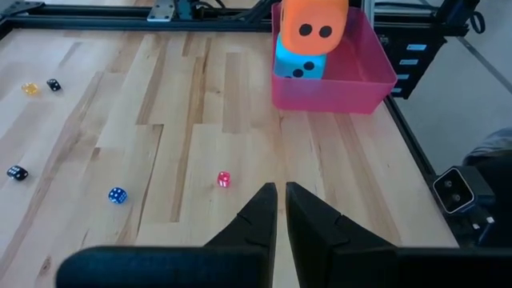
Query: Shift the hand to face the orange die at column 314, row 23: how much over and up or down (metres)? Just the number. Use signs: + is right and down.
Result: 0.062, -0.091
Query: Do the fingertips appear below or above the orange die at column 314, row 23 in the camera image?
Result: below
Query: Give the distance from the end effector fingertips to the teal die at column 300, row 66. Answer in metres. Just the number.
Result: 0.320
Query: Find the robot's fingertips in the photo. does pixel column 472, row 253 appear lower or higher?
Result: lower
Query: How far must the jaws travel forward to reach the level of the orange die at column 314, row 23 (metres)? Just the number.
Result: 0.272
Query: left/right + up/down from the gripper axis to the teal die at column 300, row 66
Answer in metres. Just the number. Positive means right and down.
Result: 0.052, -0.036
